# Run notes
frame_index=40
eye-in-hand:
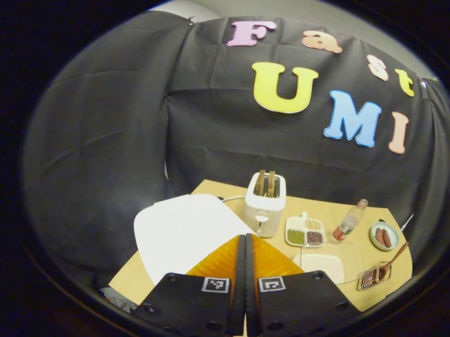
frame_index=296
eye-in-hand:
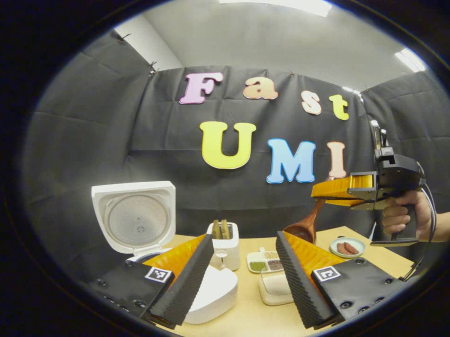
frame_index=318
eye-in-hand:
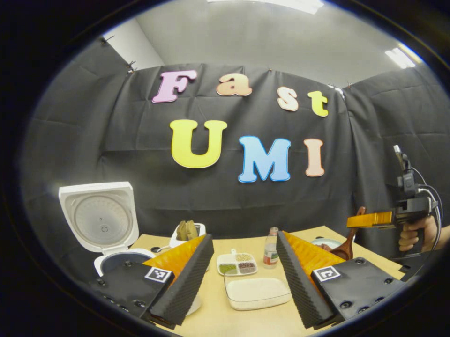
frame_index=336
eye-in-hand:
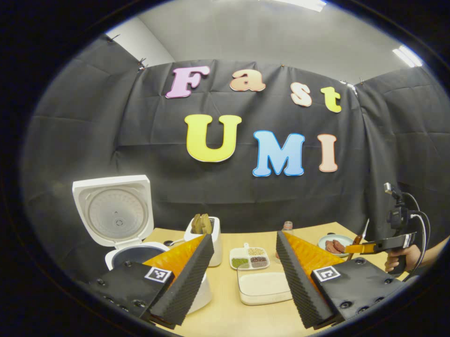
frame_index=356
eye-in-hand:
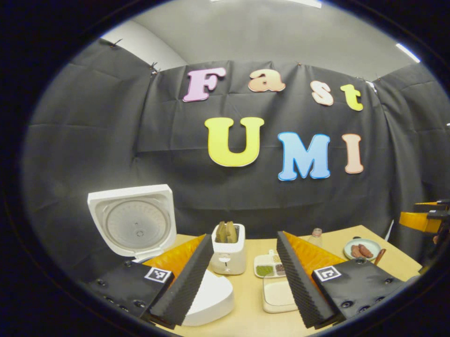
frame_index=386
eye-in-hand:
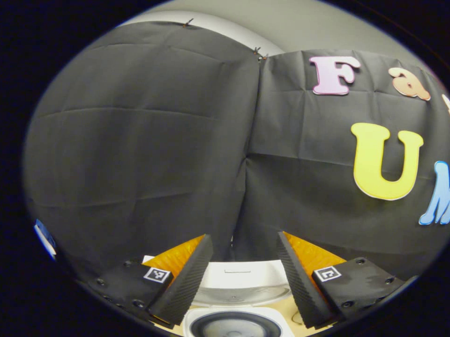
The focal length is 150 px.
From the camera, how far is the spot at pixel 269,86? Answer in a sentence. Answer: The distance between the lens and the spot at pixel 269,86 is 28.8 inches.
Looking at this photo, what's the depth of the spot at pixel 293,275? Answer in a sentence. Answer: The estimated depth of the spot at pixel 293,275 from the camera is 2.7 inches.
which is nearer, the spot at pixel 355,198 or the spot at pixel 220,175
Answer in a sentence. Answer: Between the spot at pixel 220,175 and the spot at pixel 355,198, the nearer to the camera turns out to be the spot at pixel 355,198.
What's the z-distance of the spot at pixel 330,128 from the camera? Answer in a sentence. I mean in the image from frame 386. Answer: Relative to the camera, the spot at pixel 330,128 sits at a depth of 20.2 inches.
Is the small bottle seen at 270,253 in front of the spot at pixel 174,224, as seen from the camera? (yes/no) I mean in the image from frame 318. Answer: Yes
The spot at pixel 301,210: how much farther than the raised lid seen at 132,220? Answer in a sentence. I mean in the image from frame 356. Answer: Taking the raised lid seen at 132,220 as the reference, the spot at pixel 301,210 is farther away by 18.8 inches.
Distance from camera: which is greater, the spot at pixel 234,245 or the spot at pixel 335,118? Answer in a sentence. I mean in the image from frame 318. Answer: Of the pair the spot at pixel 234,245 and the spot at pixel 335,118, the one farther out is the spot at pixel 335,118.
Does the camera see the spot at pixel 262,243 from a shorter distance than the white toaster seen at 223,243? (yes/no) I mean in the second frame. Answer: No
